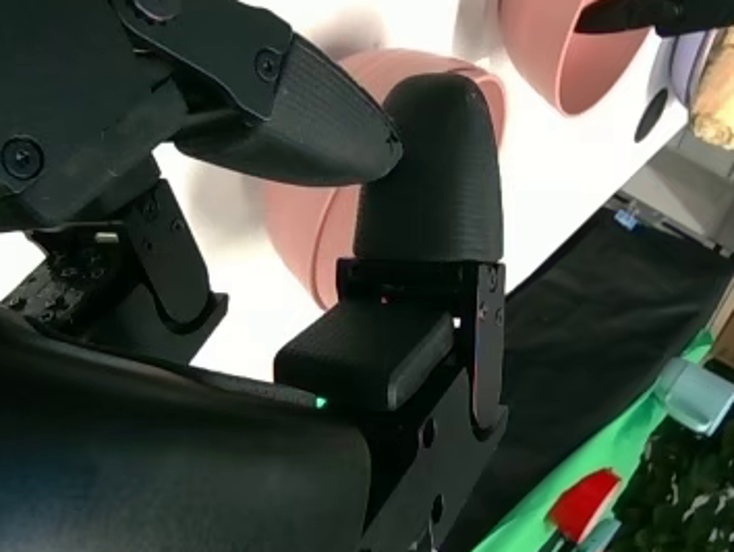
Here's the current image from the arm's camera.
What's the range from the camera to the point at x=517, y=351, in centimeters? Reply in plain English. 102.9 cm from the camera.
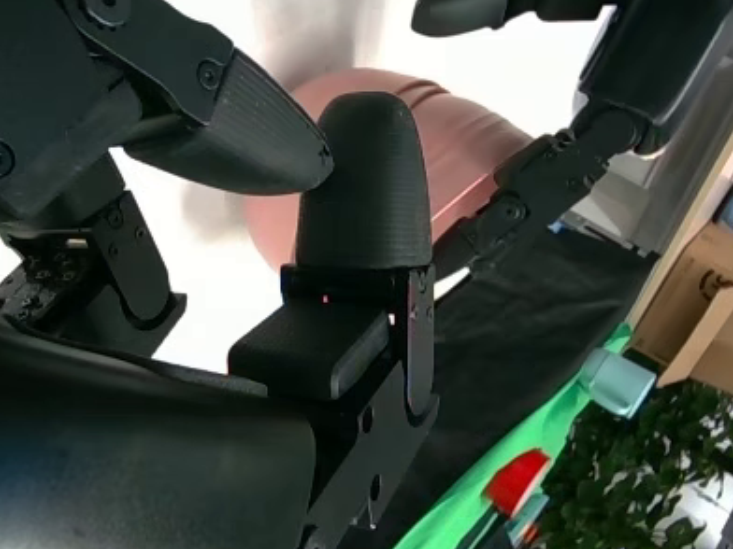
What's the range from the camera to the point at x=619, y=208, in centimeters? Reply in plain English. 198.3 cm from the camera.
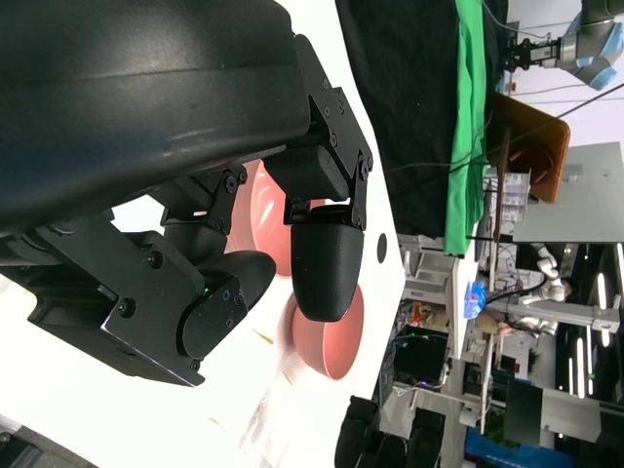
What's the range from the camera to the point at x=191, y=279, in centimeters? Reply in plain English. 9.6 cm from the camera.
